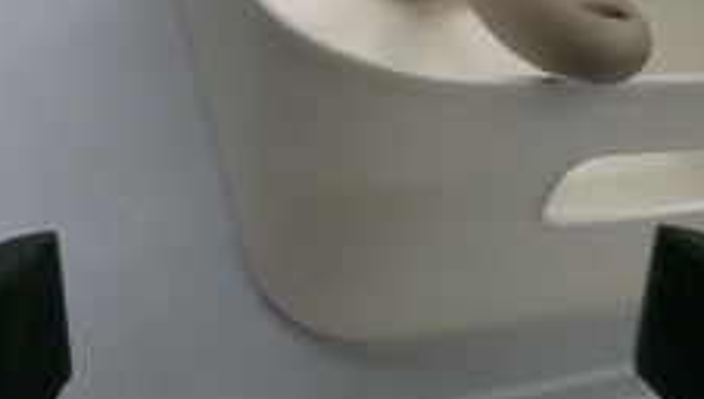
Query: Looking at this photo, what's the depth of the spot at pixel column 434, row 194, in m? Roughly is fine. Just the number.
Result: 0.15
Query: I need to know if the spot at pixel column 38, row 257 is closer than 0.058 m to the camera.
Result: no
Query: How far back from the lens is the tub at column 431, row 188, in m? Roughly is fine. Just the number.
Result: 0.15
Query: the depth at the spot at pixel column 337, row 60, in m? Roughly is fine. Just the number.
Result: 0.13
Query: Work out how far the spot at pixel column 450, row 325 is from the camera's viewpoint. [m] Roughly is fine. Just the number.
Result: 0.20
Query: Estimate the distance from the camera to the spot at pixel column 378, row 282. [m] Roughly is fine. Just the number.
Result: 0.17
